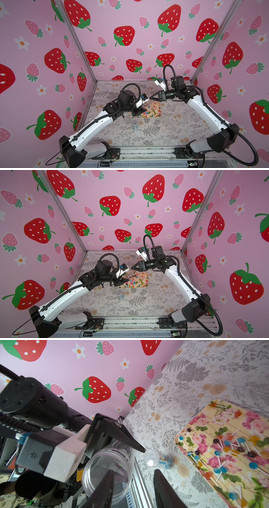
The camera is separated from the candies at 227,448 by 10.8 inches.
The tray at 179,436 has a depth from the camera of 15.5 inches.
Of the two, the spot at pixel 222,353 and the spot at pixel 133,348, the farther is the spot at pixel 133,348.
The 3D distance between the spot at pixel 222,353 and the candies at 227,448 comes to 15.0 inches.
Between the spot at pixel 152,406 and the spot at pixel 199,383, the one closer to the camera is the spot at pixel 199,383.
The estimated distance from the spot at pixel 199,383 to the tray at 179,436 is 9.5 inches.
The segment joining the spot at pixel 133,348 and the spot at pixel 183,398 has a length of 16.4 inches.
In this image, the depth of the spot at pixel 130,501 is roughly 17.8 inches.
